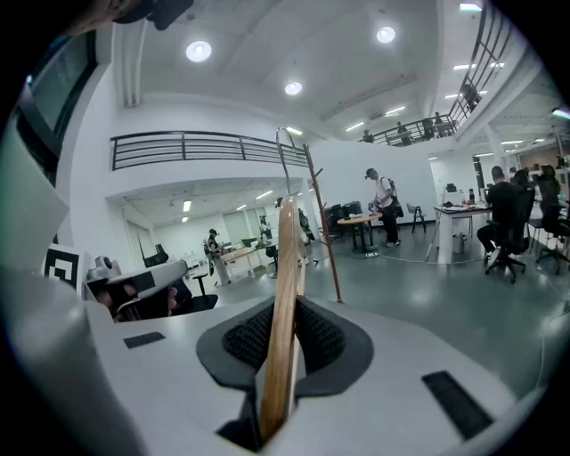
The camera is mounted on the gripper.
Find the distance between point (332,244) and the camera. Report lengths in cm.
435.8
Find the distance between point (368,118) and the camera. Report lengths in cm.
555.9
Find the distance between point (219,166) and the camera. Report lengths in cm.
286.4
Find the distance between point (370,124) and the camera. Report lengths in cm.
556.6
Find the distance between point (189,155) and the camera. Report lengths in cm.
252.7
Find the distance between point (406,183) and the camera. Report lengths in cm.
334.5
